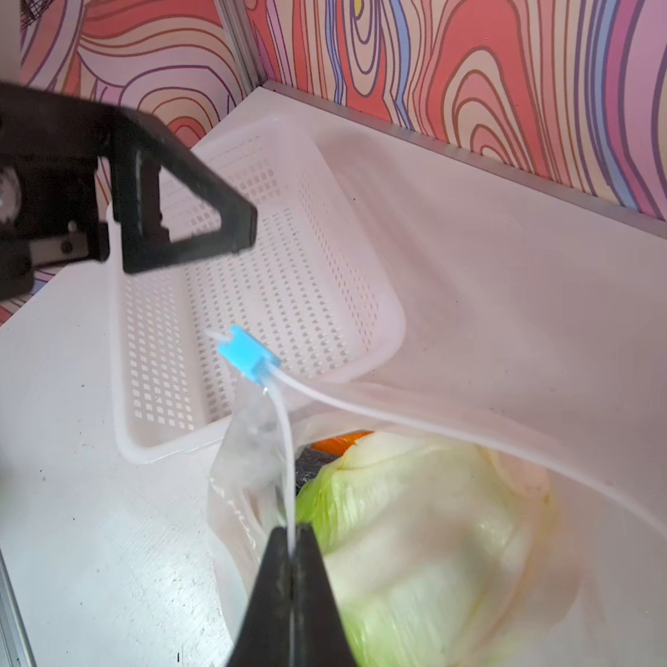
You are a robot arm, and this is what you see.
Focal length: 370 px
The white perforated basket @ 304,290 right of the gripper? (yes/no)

Yes.

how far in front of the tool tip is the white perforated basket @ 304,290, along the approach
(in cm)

37 cm.

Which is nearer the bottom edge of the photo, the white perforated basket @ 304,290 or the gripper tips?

The gripper tips.

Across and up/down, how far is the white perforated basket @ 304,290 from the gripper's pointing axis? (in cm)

Right by 2 cm; down by 8 cm.

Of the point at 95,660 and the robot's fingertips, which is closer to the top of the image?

The robot's fingertips.

